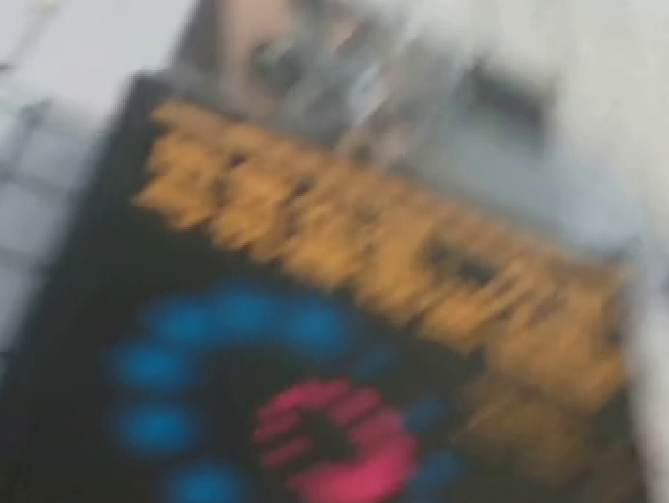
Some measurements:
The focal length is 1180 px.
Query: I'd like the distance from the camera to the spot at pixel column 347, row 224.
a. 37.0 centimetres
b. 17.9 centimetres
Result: a
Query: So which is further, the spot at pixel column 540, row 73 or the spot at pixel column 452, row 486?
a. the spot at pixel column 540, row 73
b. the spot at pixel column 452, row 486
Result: a
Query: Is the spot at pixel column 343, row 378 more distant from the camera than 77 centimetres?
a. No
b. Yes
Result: a
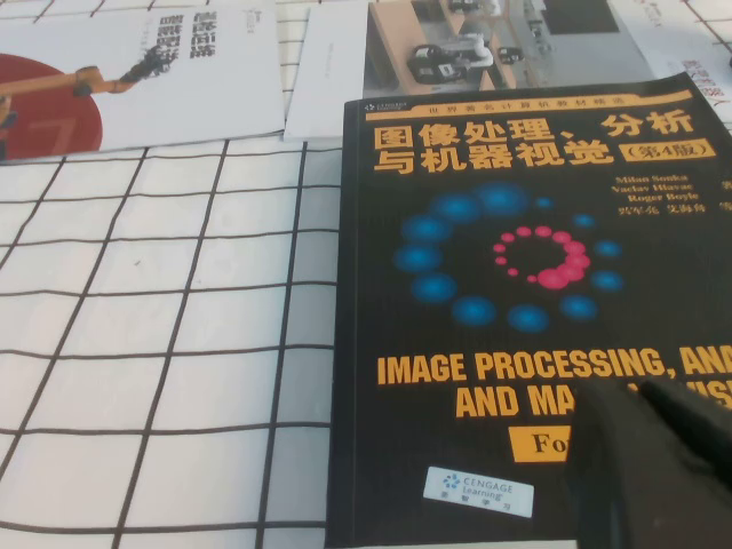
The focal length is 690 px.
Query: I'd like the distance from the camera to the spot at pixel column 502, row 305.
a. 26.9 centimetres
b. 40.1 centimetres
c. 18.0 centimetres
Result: a
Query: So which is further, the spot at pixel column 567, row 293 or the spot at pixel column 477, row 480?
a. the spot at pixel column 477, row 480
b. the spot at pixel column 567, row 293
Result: b
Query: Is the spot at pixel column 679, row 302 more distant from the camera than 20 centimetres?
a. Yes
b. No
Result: a
